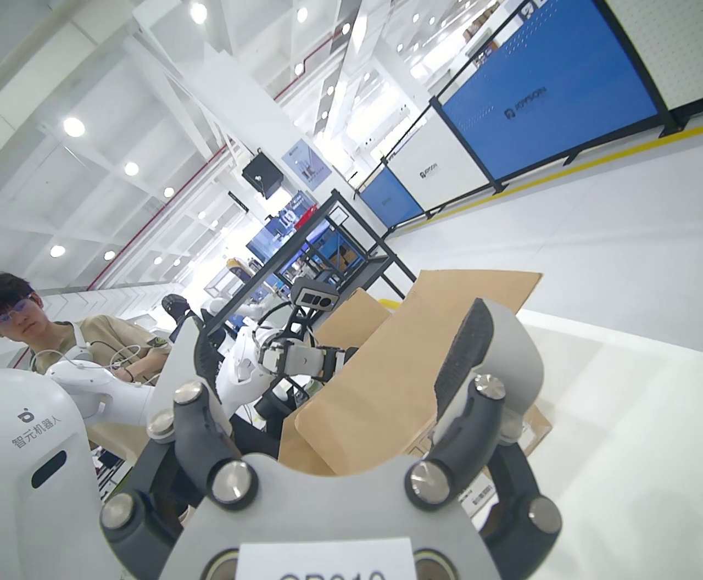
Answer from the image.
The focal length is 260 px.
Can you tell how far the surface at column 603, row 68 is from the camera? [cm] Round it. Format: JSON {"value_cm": 148}
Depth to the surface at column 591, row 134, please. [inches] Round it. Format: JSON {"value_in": 72}
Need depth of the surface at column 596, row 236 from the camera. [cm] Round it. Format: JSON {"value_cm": 136}
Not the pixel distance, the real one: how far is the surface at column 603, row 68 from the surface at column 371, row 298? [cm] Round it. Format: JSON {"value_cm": 228}
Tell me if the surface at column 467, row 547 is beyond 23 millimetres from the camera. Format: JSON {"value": true}
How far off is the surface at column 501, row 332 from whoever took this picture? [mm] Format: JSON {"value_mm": 80}
